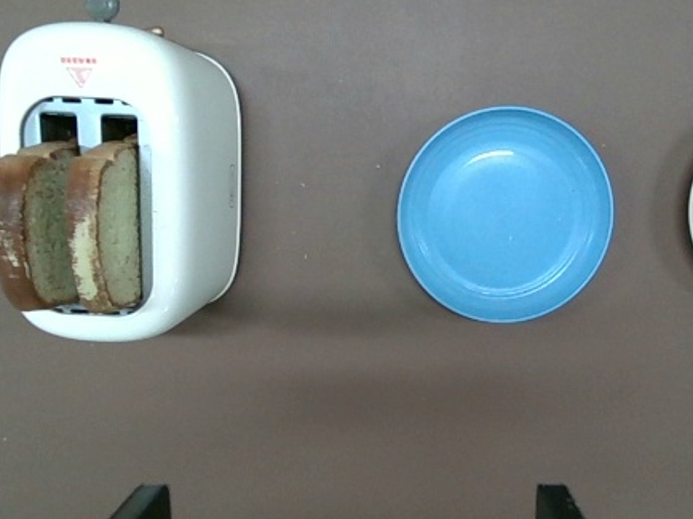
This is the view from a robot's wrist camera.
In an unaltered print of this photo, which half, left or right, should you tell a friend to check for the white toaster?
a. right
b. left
b

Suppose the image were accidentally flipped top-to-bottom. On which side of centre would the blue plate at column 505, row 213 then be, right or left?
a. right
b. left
a

